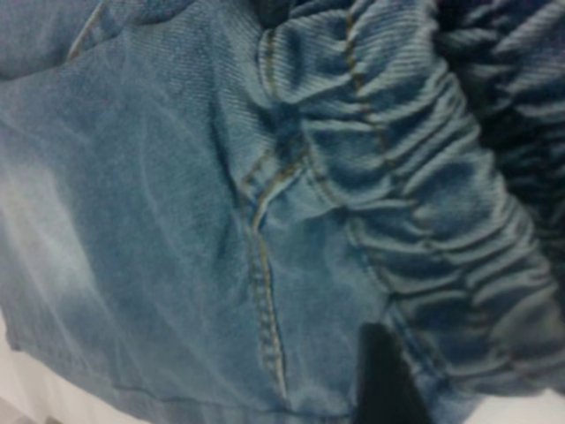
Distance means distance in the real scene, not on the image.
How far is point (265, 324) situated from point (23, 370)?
372 mm

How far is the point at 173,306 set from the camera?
0.788ft

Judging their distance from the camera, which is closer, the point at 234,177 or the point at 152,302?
the point at 234,177

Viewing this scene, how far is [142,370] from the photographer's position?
0.288 metres

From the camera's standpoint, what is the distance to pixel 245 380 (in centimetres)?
21.3

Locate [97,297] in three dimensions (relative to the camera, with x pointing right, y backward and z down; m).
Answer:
(-0.100, -0.300, 0.045)

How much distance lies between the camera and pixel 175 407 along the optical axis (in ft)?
0.903

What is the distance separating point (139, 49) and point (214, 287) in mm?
90

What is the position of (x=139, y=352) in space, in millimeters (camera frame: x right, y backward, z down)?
(-73, -283, 71)

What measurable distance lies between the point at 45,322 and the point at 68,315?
52mm

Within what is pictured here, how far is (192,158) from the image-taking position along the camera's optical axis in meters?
0.187

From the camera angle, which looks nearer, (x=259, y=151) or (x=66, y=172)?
(x=259, y=151)

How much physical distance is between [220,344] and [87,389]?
19.3 cm

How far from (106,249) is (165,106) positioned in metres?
0.114

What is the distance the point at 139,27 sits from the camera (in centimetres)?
18.4

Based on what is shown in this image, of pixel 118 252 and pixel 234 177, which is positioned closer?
pixel 234 177

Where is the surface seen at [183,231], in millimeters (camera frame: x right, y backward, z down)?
(-36, -205, 6)

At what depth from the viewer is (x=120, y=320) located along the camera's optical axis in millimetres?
288

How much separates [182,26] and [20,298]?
1.027ft

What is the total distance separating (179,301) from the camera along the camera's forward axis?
234mm

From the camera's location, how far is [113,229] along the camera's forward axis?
26.2cm
